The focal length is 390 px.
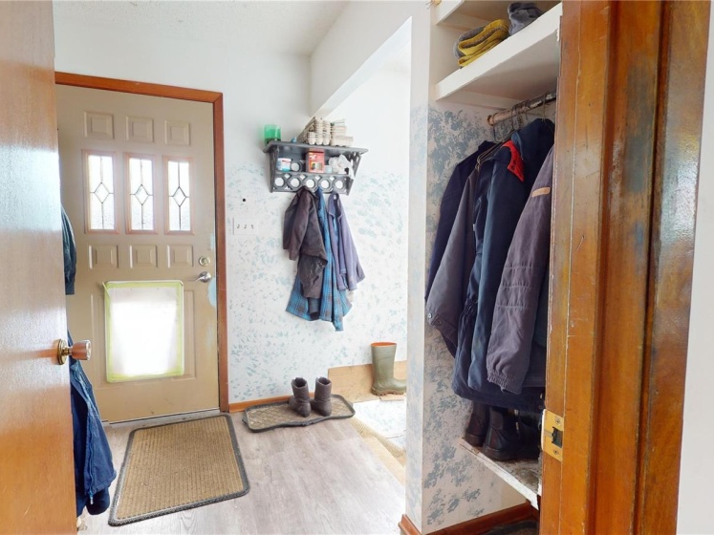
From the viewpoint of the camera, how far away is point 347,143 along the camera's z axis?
2566 mm

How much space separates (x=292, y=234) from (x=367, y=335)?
96cm

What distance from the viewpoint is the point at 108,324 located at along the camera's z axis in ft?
7.45

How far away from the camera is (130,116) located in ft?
7.37

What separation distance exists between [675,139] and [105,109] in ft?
8.62

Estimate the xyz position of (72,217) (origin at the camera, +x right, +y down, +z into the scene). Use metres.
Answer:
(-1.63, -0.29, 2.16)

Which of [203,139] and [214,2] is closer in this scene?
[214,2]

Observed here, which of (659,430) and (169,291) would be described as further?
(169,291)

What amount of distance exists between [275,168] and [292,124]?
37cm

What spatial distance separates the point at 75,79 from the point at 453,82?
211 cm

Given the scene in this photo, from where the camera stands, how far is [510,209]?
1.13 metres

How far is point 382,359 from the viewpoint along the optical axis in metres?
2.89

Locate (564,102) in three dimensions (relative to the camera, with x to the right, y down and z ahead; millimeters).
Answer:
(267, -213, 514)

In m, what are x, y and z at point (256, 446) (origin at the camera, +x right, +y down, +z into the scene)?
(-0.56, 0.99, 2.13)

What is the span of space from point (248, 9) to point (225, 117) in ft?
2.09

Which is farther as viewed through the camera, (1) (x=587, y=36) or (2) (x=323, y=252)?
(2) (x=323, y=252)

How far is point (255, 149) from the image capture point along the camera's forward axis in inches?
98.9

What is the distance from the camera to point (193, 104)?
2367 millimetres

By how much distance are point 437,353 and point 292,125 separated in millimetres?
1861

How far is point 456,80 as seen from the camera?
1.27m

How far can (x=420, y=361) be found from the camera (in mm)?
1445

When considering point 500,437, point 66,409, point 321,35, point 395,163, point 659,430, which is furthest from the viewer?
point 395,163

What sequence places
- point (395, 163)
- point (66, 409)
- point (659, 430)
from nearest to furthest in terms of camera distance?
point (659, 430), point (66, 409), point (395, 163)
